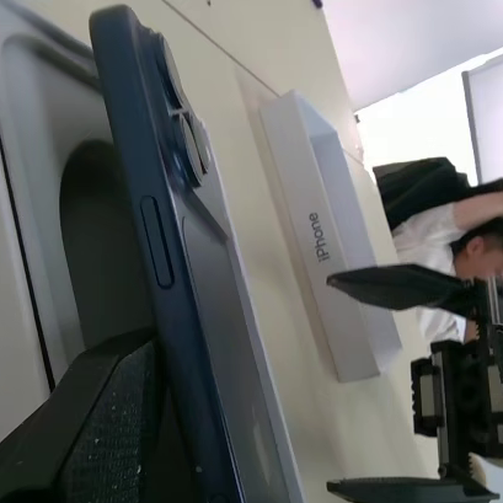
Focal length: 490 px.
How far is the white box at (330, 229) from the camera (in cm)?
34.7
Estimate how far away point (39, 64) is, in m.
0.117
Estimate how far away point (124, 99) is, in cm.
9.3
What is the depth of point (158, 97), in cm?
9.9
